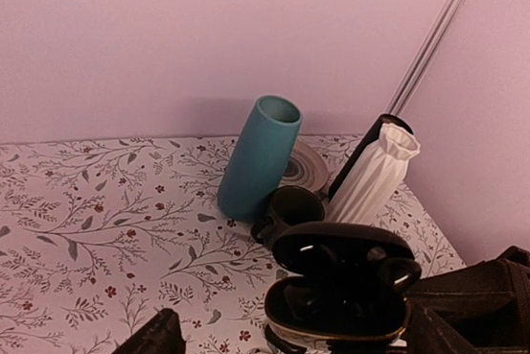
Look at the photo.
Question: closest to fingertips? the dark mug / the tall teal cup
Answer: tall teal cup

